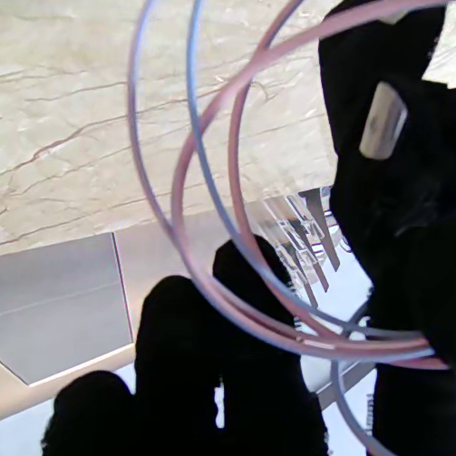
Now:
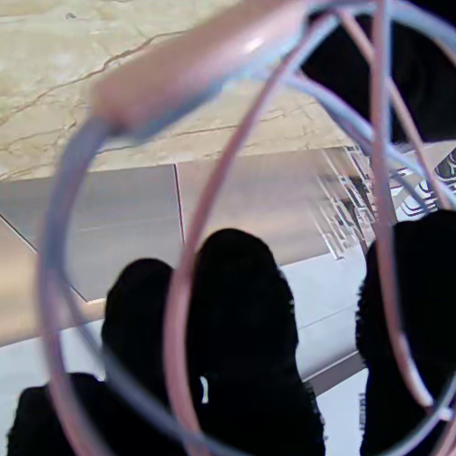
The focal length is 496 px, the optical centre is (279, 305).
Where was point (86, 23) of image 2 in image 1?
[12, 122]
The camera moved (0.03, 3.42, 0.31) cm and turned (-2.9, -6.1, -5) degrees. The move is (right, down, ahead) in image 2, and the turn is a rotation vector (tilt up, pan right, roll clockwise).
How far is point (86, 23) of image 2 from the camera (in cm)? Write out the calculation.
In image 1: (12, 122)
Lens distortion: small
Corrected for the turn = (12, 122) rotated by (2.9, 6.1, 5) degrees = (89, 83)
Parallax in y = 83 - 23 = 60 px
Pixels from centre = 83 - 305 = -222 px
Depth = (focal length * move down - pixels from centre * move ahead) / parallax = (496 * 3.42 - (-222) * 0.31) / 60 = (1696.32 - (-68.82)) / 60 = 1765.14 / 60 = 29.4 cm
